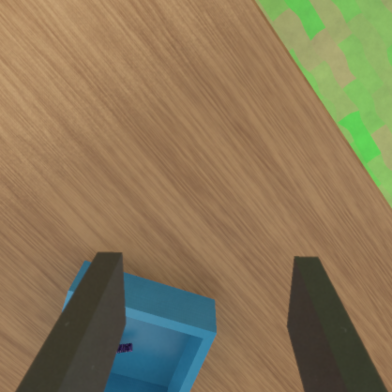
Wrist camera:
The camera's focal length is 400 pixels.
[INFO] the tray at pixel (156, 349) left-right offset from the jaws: 41 millimetres left
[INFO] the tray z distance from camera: 289 millimetres
